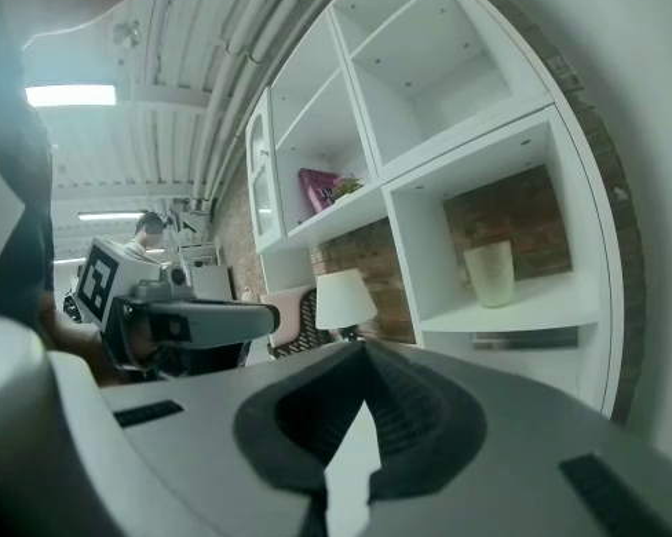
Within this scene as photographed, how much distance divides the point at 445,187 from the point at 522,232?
0.840 feet

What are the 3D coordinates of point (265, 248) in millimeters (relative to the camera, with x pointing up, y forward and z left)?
(74, 800, 276)

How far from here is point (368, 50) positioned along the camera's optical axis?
30.1 cm

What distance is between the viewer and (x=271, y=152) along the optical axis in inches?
25.80

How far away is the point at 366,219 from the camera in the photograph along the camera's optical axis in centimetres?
61.3

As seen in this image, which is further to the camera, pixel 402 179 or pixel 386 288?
pixel 386 288

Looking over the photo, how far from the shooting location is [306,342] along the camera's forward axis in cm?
86.8

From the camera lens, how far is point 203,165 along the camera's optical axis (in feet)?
6.570

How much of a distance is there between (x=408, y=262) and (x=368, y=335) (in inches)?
25.07

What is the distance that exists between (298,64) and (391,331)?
1079mm

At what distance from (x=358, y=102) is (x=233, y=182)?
252.1 cm

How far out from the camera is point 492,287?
262 millimetres

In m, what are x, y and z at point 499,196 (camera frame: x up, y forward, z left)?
(0.176, 0.411, -0.413)

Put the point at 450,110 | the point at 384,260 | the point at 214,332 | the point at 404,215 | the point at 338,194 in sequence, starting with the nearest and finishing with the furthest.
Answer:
the point at 214,332
the point at 404,215
the point at 450,110
the point at 338,194
the point at 384,260

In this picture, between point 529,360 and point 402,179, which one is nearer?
point 402,179

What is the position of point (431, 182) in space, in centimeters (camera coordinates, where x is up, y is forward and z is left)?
(14.6, 31.1, -16.2)

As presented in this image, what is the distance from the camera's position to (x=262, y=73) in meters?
1.073

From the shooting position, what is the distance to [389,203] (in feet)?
1.087

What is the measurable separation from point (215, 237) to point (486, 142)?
13.493 feet

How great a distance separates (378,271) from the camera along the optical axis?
78.6 centimetres

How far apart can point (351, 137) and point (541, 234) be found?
0.667 m

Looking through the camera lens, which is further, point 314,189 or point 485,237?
point 314,189

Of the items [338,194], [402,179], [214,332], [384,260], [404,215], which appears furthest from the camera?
[384,260]
